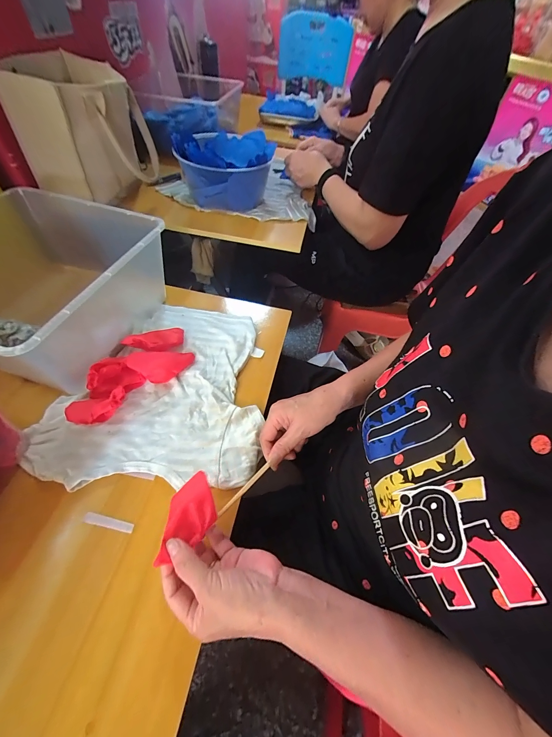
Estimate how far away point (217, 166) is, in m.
0.618
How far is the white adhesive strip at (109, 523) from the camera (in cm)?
33.2
